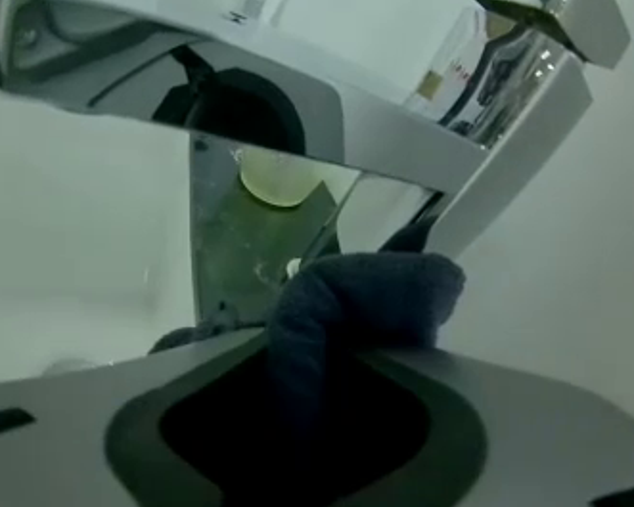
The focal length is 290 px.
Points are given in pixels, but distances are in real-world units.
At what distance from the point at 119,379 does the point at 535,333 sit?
0.557 feet

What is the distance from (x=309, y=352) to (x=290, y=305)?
0.053ft

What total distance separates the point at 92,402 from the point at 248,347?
1.87 inches

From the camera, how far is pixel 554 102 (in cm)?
6.3

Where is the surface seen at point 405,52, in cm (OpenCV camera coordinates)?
(7.3, -15.5, 18.8)

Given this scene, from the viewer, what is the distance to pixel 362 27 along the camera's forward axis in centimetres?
22.4

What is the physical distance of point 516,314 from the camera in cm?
13.7

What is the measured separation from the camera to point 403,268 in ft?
0.320

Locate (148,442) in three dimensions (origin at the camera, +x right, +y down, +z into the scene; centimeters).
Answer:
(-3.1, 3.8, 4.7)

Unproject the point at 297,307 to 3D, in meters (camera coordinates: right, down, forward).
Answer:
(-0.006, 0.017, 0.094)

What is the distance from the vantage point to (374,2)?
0.682ft

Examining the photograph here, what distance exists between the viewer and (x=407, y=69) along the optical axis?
0.188m

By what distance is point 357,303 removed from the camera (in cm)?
9.7

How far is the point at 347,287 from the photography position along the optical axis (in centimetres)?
9.7

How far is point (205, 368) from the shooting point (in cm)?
7.9

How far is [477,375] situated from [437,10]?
22.9 cm

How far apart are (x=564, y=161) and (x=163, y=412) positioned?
0.178 metres
